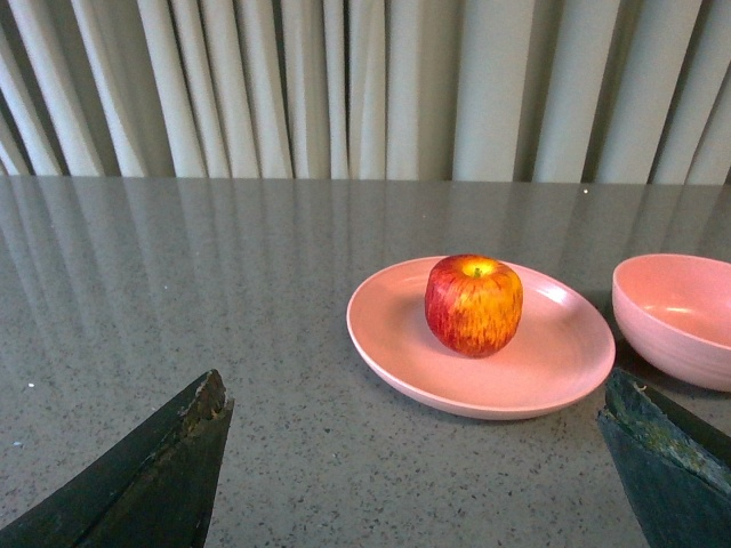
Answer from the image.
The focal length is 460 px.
Question: For a person standing where the camera is and facing the same way, which hand, left or right, is nearer to the bowl at (671, 299)?
Answer: right

Question: Which way does the bowl at (671, 299) travel if it's shoved outward, away from the photo's middle, right or left?
Answer: right

